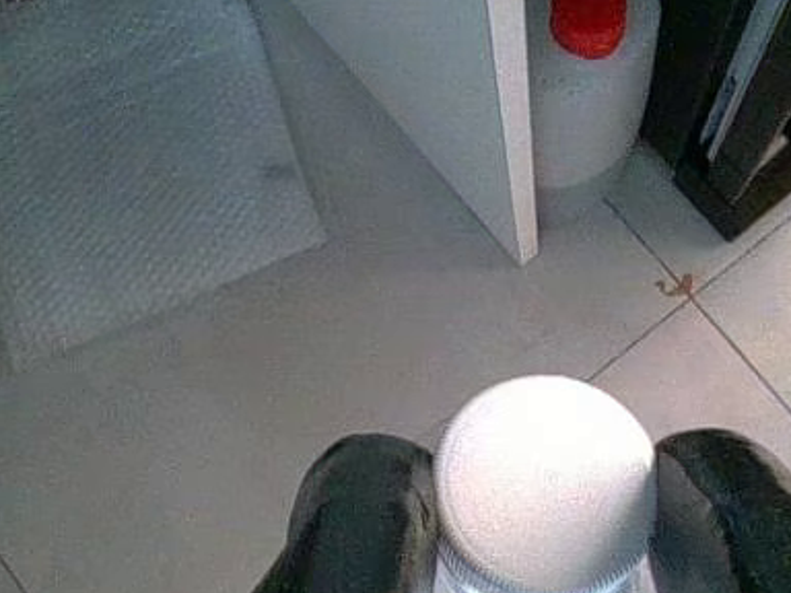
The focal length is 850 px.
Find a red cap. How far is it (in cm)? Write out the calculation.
Pixel: (594, 44)
Edges: (551, 14), (627, 14)
Span in pixels = 627 - 551 = 76 px
Actual span ≈ 4.2 cm
Distance = focal length · actual span / span in pixels = 850 · 4.2 / 76 = 47.0 cm
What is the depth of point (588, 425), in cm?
10.0
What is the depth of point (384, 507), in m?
0.08
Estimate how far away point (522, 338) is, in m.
0.69
